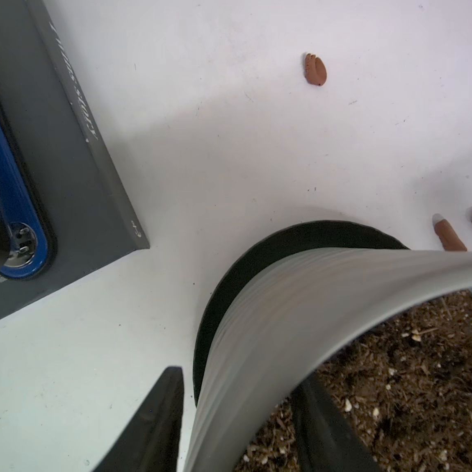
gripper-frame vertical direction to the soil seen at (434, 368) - down
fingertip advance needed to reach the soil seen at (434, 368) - 1.2 inches
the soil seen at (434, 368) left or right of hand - right
